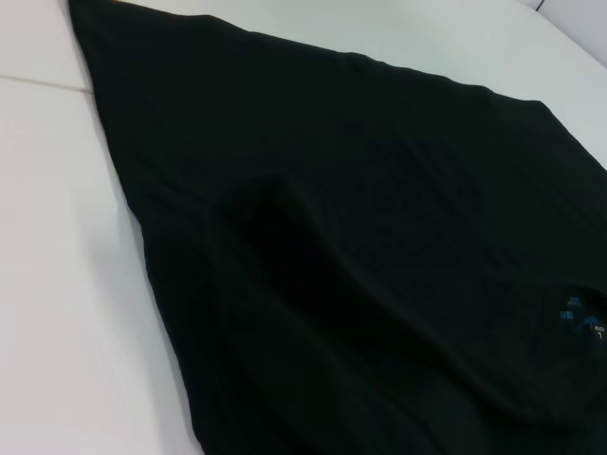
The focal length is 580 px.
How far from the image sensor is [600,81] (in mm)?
888

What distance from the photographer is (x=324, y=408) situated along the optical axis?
0.21m

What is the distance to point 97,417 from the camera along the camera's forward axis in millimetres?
195

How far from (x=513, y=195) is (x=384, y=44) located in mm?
232

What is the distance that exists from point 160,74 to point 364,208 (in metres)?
0.15

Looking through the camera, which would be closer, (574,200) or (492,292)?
(492,292)

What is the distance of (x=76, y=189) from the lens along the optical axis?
26.8 centimetres

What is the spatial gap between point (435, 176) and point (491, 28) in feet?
1.70

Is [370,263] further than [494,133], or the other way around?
[494,133]

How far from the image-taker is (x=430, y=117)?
1.610ft

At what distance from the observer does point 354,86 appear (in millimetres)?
471

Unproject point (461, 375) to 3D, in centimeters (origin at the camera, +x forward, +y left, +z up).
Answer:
(26.7, -7.6, -6.7)

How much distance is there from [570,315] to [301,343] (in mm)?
213

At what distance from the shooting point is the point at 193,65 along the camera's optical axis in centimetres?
38.5

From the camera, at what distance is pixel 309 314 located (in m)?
0.26

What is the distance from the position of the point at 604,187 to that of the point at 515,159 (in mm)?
110

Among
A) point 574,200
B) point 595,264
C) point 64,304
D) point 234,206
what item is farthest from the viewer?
point 574,200

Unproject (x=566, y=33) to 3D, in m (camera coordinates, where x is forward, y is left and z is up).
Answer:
(1.049, -0.485, 0.356)

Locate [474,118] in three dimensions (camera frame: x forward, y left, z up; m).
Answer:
(0.530, -0.162, 0.103)

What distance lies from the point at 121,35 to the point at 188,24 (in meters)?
0.07

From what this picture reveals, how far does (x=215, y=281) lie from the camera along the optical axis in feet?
0.79

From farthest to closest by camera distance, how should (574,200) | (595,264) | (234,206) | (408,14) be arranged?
(408,14)
(574,200)
(595,264)
(234,206)
